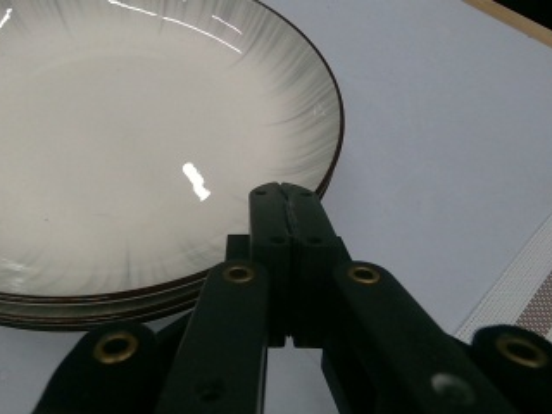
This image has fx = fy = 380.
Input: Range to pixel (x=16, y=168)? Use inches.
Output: approximately 6.0 inches
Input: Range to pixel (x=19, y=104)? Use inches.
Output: approximately 6.6 inches
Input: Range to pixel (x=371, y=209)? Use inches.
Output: approximately 7.3 inches
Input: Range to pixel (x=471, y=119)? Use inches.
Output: approximately 9.7 inches
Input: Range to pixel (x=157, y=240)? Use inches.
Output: approximately 5.7 inches
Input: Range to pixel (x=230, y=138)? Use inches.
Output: approximately 7.1 inches
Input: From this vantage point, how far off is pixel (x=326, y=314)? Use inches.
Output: approximately 3.0 inches
